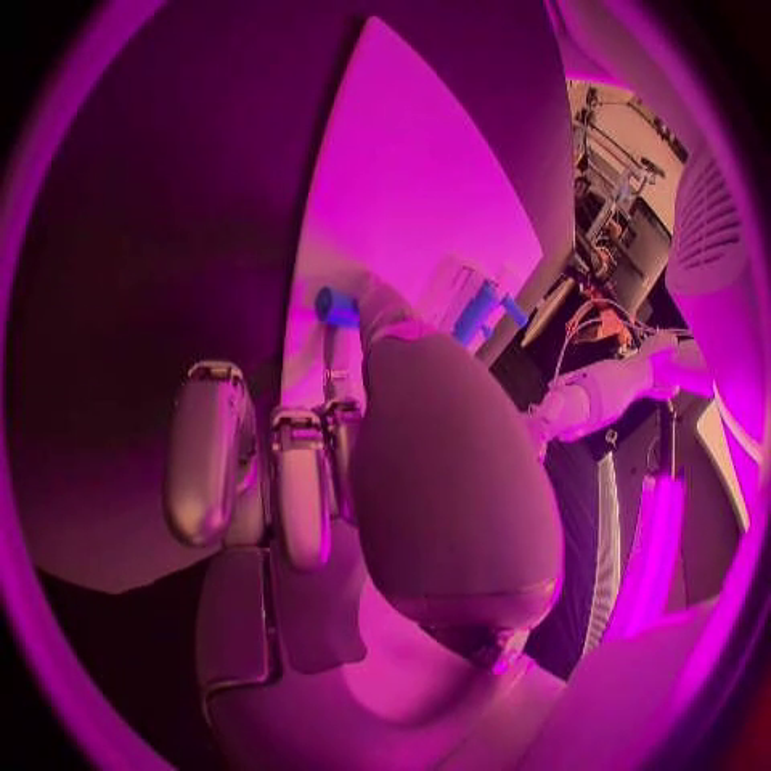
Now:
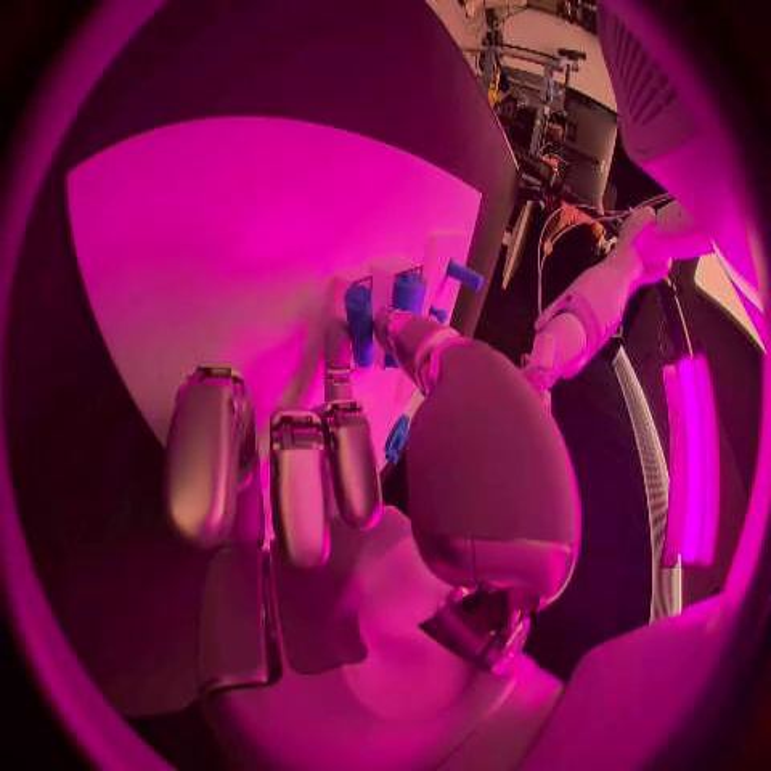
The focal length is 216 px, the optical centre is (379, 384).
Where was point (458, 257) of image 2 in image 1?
[512, 293]
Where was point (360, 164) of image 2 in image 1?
[493, 186]
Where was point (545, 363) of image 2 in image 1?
[549, 417]
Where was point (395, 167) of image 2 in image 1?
[507, 201]
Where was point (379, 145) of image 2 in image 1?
[506, 180]
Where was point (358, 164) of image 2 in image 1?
[492, 185]
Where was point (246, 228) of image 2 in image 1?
[430, 176]
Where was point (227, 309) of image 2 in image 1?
[394, 218]
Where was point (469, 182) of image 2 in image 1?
[539, 239]
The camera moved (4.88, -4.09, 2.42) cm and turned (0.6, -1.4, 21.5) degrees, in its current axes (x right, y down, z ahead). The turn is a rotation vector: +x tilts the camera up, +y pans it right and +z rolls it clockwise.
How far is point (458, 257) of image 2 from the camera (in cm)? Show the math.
Match in image 1: (512, 293)
Lens distortion: too large to triangulate
Depth by eye: about 26.8 cm
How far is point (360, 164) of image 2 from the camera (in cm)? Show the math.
Match in image 1: (493, 186)
Lens distortion: too large to triangulate
Depth by eye: about 9.6 cm
